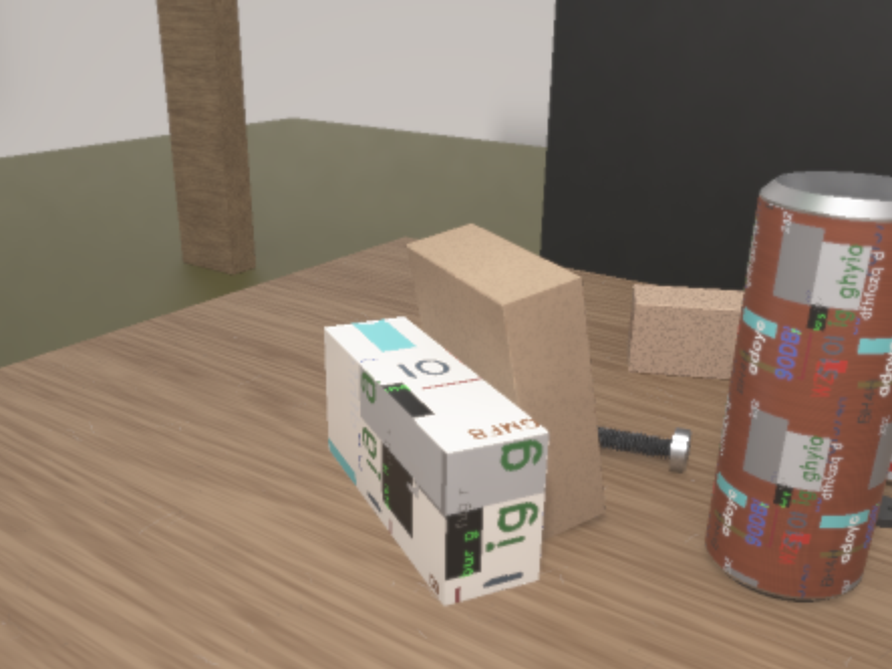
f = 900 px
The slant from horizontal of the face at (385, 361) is 0 degrees.
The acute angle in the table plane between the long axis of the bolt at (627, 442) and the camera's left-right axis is 20 degrees.
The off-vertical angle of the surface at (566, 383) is 0 degrees.
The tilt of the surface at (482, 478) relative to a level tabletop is 90 degrees.
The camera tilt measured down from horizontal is 20 degrees.
